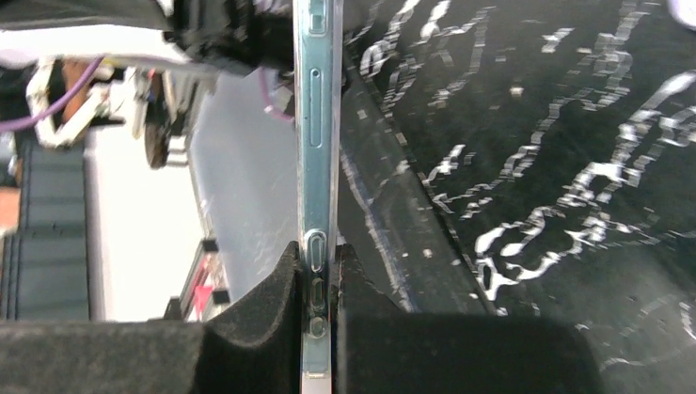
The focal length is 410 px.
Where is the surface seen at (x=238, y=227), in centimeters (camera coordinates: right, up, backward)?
(-18.5, -5.1, -68.4)

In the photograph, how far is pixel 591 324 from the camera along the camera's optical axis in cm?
21.9

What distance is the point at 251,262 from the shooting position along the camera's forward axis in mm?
636

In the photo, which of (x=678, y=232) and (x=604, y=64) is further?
(x=604, y=64)

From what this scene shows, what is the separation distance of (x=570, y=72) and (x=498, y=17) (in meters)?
0.07

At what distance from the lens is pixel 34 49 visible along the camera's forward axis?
0.39m

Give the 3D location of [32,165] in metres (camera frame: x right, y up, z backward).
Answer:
(-1.764, 0.174, -2.238)

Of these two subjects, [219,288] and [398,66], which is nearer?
[398,66]

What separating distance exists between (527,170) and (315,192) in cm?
18.6

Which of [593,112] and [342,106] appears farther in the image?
[342,106]

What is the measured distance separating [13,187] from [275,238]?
2299mm

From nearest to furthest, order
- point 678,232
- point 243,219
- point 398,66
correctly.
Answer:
1. point 678,232
2. point 398,66
3. point 243,219

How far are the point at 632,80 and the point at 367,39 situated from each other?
0.23 metres

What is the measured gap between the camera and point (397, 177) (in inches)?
13.86

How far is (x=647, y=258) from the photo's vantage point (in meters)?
0.20

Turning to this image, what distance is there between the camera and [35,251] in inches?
78.33

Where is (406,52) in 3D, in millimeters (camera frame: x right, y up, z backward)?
(48, 120, -339)

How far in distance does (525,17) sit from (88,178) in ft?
8.34

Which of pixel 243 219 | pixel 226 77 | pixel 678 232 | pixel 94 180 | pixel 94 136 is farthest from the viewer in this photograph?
pixel 94 136

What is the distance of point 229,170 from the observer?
0.72 meters

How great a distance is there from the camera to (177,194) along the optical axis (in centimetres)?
232.9

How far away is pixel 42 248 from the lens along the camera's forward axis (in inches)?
79.06

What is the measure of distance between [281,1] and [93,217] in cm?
207.9
